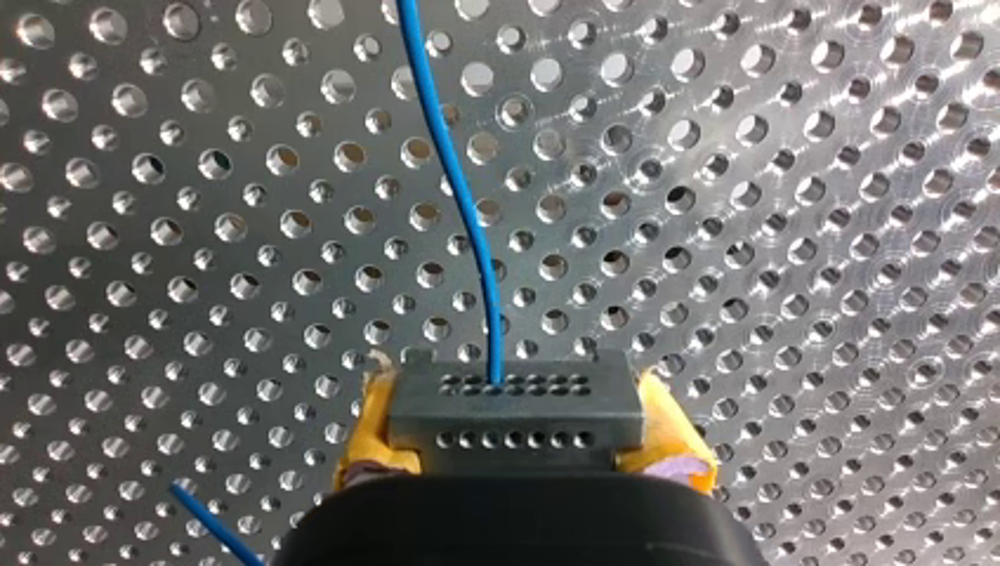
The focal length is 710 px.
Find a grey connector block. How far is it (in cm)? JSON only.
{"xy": [550, 423], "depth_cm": 12.0}
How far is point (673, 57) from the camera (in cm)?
20.4
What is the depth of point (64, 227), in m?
0.221
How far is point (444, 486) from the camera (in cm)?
8.0
